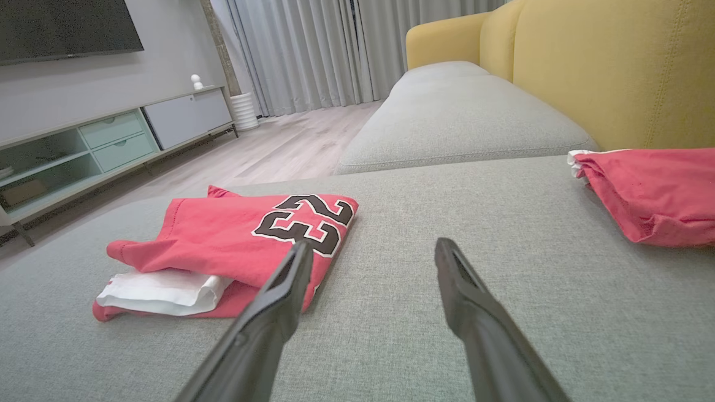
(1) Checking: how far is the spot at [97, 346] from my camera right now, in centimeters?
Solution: 23.8
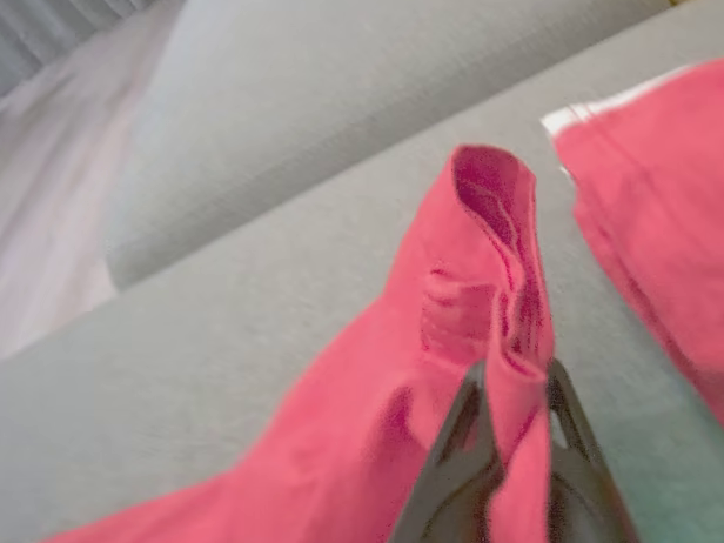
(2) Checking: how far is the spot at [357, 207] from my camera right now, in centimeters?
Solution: 31.3
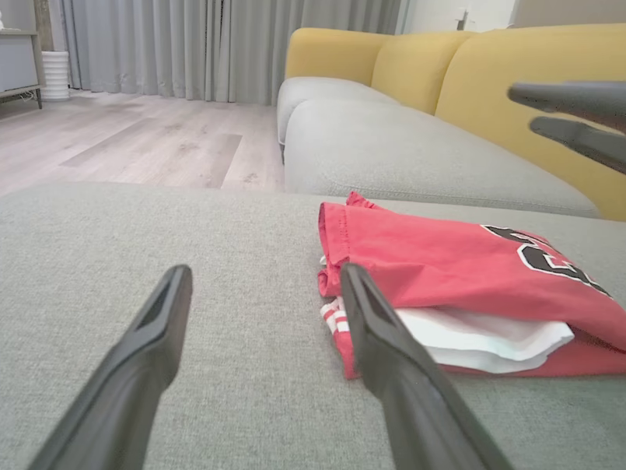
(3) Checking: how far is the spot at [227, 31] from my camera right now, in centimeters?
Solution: 338.1
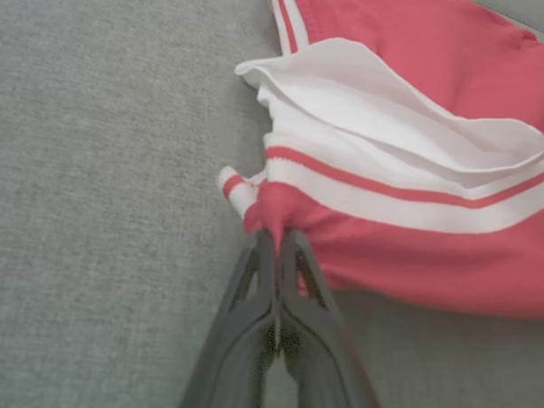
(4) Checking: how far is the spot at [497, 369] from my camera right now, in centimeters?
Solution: 15.6
